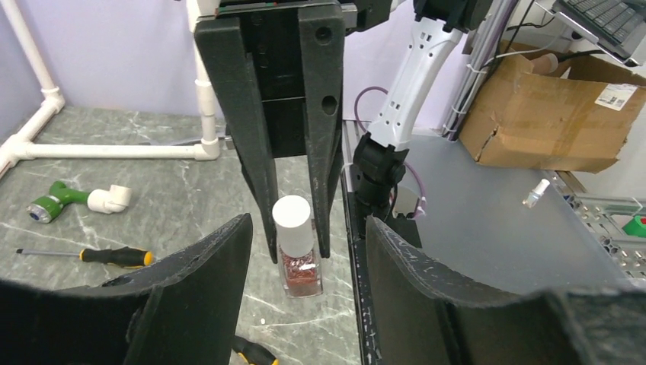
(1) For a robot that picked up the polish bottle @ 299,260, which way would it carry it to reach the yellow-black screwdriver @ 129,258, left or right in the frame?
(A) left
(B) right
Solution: A
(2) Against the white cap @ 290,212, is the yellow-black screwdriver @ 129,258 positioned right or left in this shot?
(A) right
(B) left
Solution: B
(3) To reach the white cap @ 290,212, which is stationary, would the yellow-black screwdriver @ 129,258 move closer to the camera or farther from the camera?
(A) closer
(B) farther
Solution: A
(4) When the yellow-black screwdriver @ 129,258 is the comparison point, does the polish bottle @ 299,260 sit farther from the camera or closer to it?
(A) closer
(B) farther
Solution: A
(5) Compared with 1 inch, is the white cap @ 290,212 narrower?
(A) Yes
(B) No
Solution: A
